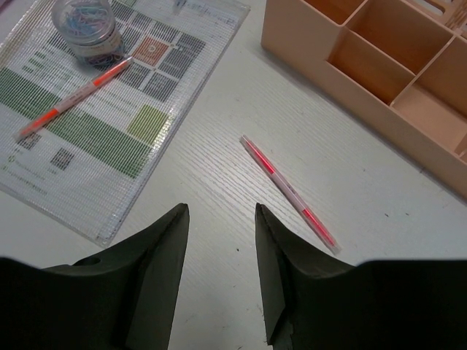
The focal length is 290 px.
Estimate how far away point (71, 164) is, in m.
0.301
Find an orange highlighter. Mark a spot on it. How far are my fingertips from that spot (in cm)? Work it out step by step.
Where the fingertips would meet: pixel (221, 211), depth ≈ 14.9 cm
Orange highlighter: pixel (107, 76), depth ≈ 32.2 cm
Forward = object depth - fingertip depth = 32.2 - 14.9 = 17.3 cm
Right of the fingertips ≈ -13.7 cm
Down from the fingertips ≈ -13.4 cm
Distance = √(forward² + right² + down²) = √(17.3² + (-13.7)² + (-13.4)²) = 25.8 cm
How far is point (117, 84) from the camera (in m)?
0.326
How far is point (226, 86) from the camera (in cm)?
33.0
